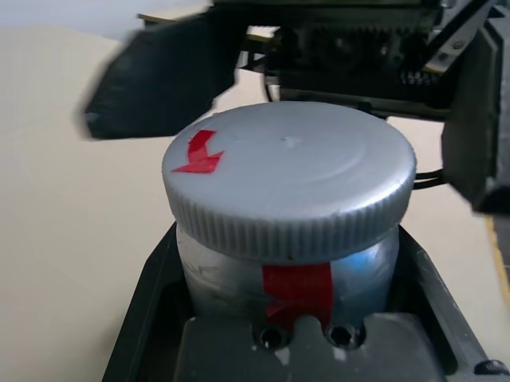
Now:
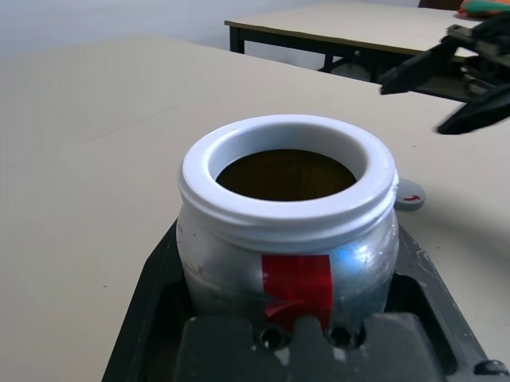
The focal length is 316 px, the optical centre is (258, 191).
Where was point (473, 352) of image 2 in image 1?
on the gripper
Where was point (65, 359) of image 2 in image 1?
out of view
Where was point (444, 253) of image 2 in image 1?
hidden
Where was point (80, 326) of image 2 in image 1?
out of view
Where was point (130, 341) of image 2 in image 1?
on the gripper
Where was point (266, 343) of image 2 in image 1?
on the gripper
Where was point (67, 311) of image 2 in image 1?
out of view
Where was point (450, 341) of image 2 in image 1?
on the gripper
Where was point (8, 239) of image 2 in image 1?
out of view
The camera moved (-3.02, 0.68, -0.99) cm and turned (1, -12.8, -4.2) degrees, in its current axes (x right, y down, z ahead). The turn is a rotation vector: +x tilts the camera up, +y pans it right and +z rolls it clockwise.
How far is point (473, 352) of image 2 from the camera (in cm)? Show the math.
Same point in image 1: it moves with the camera, so can't triangulate
Depth: about 6.1 cm
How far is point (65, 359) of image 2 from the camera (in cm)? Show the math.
Same point in image 1: out of view, so can't triangulate
Depth: about 19.9 cm
